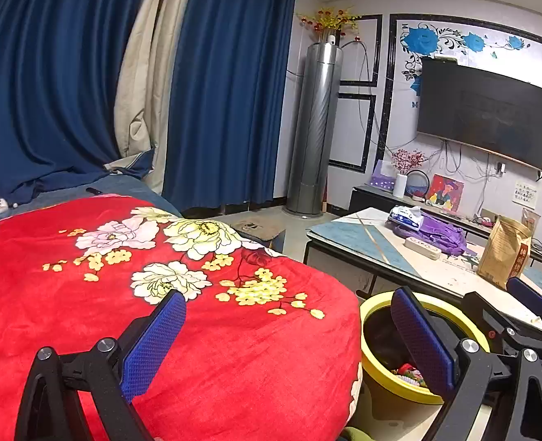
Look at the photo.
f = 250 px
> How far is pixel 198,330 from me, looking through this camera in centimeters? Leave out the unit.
23
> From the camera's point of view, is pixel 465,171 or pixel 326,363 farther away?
pixel 465,171
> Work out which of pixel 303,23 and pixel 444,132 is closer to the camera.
pixel 444,132
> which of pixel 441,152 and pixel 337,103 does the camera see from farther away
pixel 337,103
